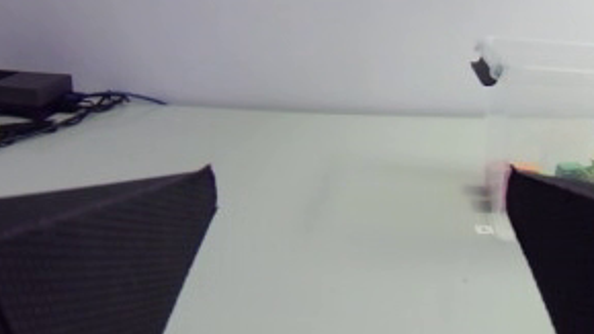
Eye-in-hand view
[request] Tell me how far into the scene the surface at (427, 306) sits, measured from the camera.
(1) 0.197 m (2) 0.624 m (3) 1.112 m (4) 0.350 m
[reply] 4
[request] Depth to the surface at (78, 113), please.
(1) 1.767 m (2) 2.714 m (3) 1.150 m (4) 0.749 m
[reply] 4
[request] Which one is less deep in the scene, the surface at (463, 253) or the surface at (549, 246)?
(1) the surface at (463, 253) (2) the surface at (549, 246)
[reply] 2
